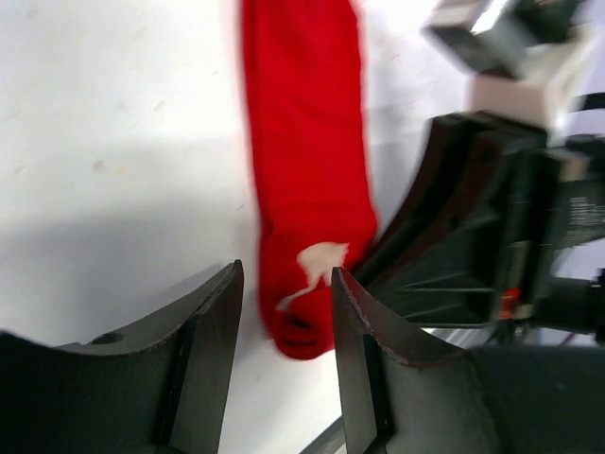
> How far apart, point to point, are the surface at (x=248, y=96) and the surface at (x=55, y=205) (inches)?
4
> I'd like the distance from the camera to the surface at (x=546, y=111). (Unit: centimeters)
16
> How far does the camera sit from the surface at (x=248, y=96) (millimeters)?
174
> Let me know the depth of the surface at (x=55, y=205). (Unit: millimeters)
123
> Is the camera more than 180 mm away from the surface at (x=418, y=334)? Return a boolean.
False
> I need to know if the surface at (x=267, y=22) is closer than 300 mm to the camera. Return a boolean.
True
